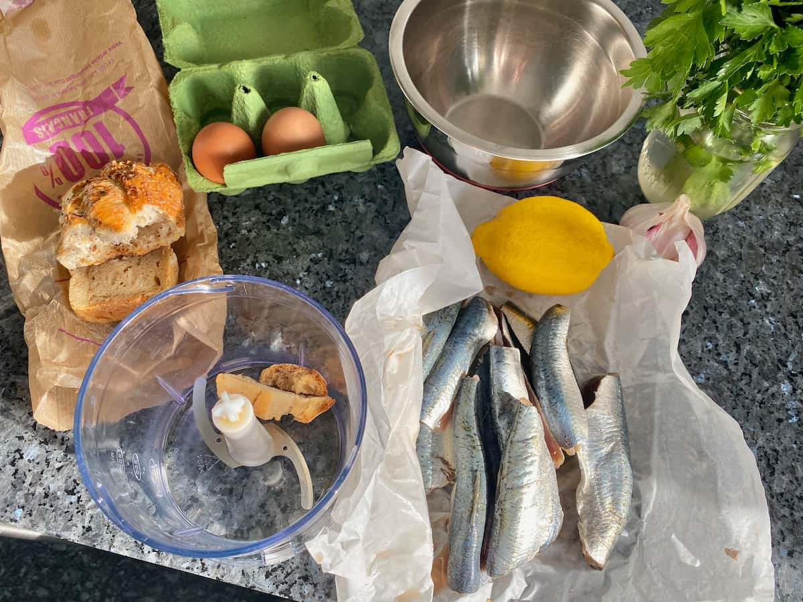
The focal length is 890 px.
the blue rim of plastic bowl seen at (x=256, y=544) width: 0.168 m
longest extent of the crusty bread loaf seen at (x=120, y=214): 0.095 m
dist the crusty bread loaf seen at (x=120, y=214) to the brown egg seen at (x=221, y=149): 0.080 m
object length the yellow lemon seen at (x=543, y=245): 0.096 m
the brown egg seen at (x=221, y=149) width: 0.042 m
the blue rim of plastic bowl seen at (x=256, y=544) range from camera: 0.492 m
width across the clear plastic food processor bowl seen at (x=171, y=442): 0.179 m
